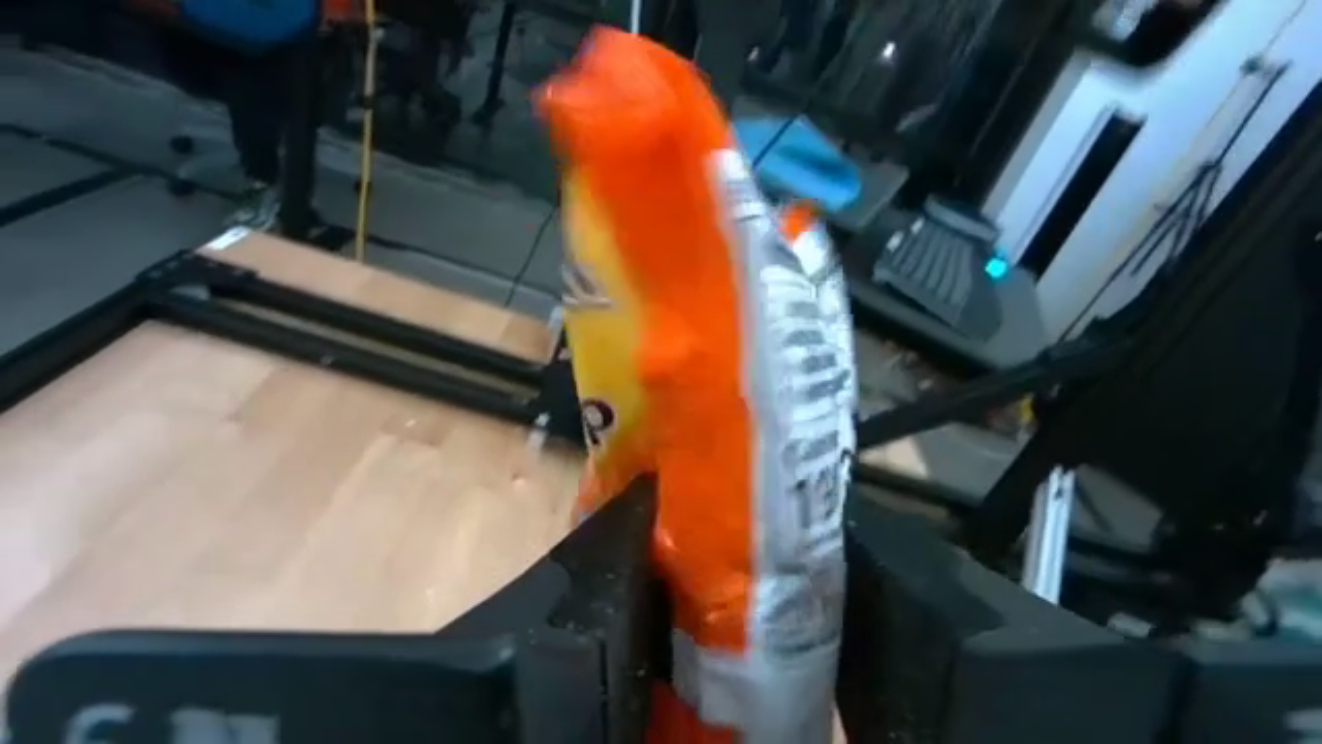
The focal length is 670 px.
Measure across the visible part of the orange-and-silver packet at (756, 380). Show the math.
True span ~ 4.3 cm
Edges: (578, 397), (854, 372)
Apparent span = sqrt((854 - 578)**2 + (397 - 372)**2) = 277 px
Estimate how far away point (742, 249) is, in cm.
8.5
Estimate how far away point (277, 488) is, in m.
0.419
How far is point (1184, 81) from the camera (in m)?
2.422
